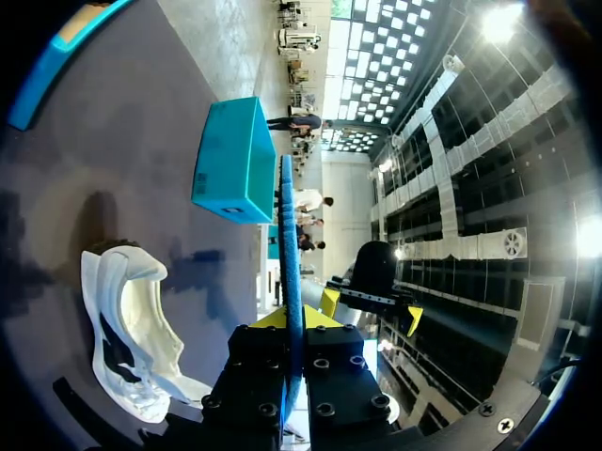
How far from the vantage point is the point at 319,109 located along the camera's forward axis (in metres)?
6.463

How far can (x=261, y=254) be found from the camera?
5.127 feet

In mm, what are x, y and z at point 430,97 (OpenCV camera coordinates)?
(3962, -4023, 4002)

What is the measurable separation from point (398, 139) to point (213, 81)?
6.709 metres

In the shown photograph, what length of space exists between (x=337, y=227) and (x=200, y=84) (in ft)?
24.492

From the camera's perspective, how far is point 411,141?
547.2 cm

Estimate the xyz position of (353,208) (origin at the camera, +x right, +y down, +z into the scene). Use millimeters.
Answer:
(2137, -876, 7646)

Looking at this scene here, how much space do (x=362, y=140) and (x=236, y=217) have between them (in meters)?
8.011

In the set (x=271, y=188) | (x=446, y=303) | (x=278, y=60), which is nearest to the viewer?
(x=271, y=188)

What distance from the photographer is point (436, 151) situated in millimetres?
4191

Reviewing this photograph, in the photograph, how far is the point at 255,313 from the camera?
1.017 meters

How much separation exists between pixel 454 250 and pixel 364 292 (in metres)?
4.979

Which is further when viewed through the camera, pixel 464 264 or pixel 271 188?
pixel 464 264

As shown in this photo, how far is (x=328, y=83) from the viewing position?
5.359 meters

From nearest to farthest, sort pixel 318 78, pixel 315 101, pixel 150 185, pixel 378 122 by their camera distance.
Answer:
pixel 150 185 < pixel 318 78 < pixel 315 101 < pixel 378 122

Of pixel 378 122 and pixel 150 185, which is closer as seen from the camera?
pixel 150 185

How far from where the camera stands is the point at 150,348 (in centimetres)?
17.0

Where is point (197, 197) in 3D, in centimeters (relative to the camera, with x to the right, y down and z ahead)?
(-23.5, -7.5, 41.2)

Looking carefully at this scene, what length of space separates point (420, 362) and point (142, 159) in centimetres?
658.6

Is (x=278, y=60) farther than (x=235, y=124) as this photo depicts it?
Yes

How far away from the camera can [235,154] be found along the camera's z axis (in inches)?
16.41

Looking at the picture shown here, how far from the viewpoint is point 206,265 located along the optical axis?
496 millimetres

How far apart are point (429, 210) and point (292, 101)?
19.631ft
